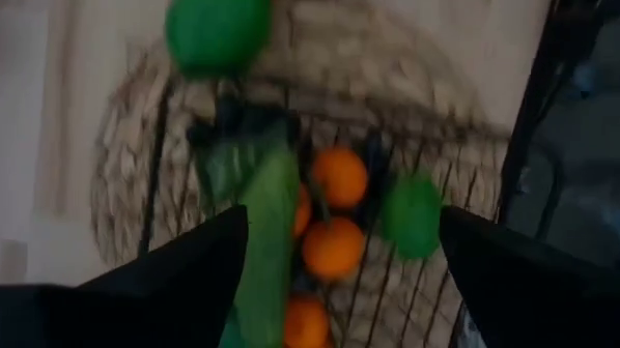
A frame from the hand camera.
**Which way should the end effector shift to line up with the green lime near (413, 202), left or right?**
Right.

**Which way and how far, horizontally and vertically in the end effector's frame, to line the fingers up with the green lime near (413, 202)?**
Right: 2.4 inches and down: 2.3 inches.

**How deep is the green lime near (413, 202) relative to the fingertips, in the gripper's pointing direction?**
5.3 inches.

